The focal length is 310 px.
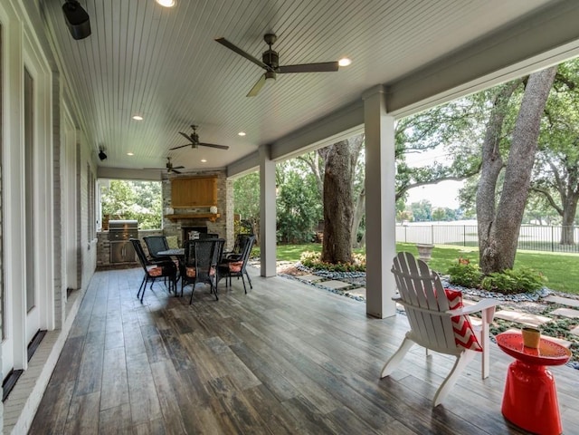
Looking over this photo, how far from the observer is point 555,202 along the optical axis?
1274 centimetres

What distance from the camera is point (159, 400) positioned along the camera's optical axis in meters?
2.09

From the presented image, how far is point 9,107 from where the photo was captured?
194 cm

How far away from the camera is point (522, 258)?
895 cm

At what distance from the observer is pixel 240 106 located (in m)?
4.36

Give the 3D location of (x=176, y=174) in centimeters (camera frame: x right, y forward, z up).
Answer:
(-345, 938, 132)

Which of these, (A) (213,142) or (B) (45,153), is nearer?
(B) (45,153)

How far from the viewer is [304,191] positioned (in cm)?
1416

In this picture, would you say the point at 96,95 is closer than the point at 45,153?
No

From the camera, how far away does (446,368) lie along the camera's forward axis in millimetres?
2521

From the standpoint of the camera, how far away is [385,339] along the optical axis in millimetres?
3107

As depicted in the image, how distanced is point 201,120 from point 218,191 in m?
4.38

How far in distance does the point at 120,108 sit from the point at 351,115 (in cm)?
329

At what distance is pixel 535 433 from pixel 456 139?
28.9 ft

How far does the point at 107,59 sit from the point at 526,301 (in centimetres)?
622

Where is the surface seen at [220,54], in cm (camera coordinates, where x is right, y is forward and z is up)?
(-67, 297, 158)

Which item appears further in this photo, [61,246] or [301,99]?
[301,99]

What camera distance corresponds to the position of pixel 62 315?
2957 millimetres

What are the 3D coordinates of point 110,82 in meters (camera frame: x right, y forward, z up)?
(-2.06, 3.53, 1.56)

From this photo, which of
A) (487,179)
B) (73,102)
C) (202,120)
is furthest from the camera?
(487,179)

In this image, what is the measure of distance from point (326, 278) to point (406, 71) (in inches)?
162

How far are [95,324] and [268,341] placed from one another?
2.14m

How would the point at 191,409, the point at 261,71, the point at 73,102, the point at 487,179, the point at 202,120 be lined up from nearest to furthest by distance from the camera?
1. the point at 191,409
2. the point at 261,71
3. the point at 73,102
4. the point at 202,120
5. the point at 487,179
